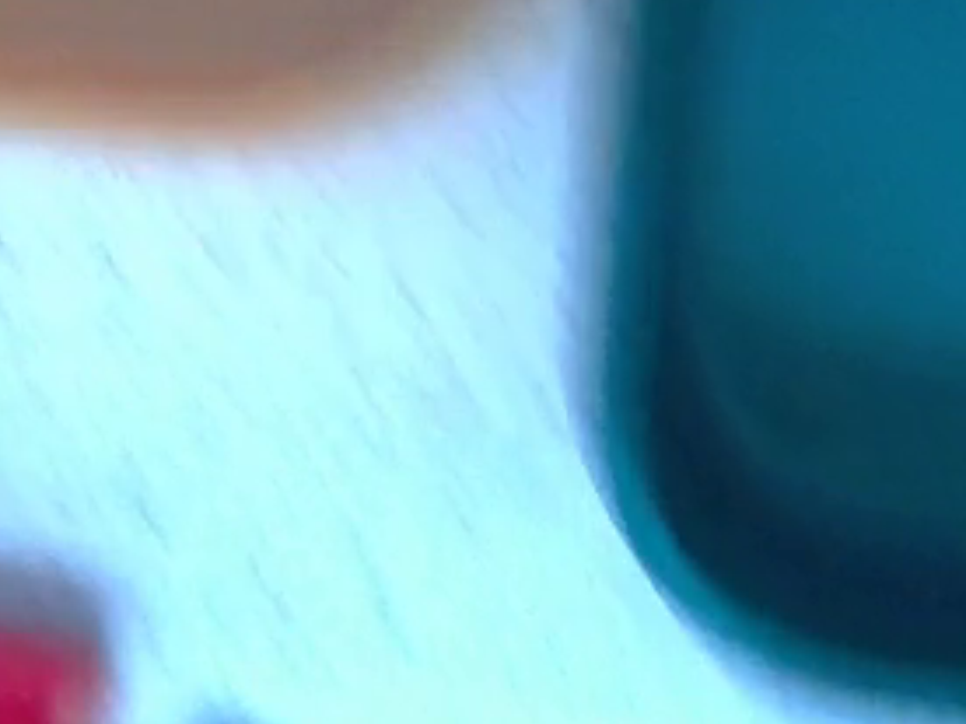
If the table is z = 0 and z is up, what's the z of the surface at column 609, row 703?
0.0 cm

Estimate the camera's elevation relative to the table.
24.2 cm

